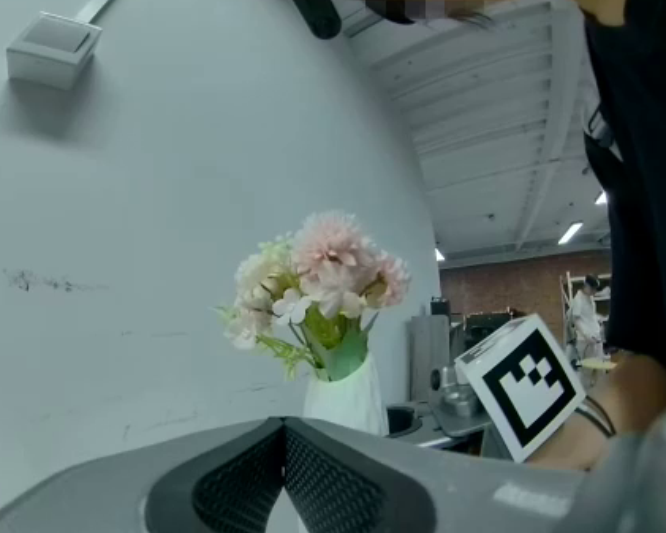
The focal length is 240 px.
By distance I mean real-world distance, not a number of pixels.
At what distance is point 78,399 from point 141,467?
181mm

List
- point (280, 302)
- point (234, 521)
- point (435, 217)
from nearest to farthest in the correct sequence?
point (234, 521), point (280, 302), point (435, 217)

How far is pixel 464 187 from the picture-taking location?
2.549 m

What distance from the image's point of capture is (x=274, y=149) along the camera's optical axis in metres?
0.383

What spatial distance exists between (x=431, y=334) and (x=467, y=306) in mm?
3559

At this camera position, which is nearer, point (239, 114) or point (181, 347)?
point (181, 347)

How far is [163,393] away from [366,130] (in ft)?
2.965

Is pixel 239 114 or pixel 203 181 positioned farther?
pixel 239 114

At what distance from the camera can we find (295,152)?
1.421 ft

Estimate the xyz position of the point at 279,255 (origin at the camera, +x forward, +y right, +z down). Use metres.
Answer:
(0.162, -0.037, -0.008)

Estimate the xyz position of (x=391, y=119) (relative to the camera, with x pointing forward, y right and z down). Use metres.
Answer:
(1.154, 0.308, -0.741)

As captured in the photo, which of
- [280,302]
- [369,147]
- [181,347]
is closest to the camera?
[280,302]

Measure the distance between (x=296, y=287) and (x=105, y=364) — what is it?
0.188 metres

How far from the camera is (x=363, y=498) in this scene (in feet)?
0.170

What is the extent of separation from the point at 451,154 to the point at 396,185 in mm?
1591

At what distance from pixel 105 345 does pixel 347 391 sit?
0.213 metres

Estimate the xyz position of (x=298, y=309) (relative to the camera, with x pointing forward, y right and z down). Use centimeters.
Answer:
(14.2, -2.1, 2.6)

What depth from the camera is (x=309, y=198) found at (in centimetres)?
44.8

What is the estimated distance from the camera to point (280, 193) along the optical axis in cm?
38.1

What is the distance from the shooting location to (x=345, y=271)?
0.154 metres

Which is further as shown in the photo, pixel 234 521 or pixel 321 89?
pixel 321 89

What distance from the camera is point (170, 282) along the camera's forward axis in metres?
0.208

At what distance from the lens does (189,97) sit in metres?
0.252
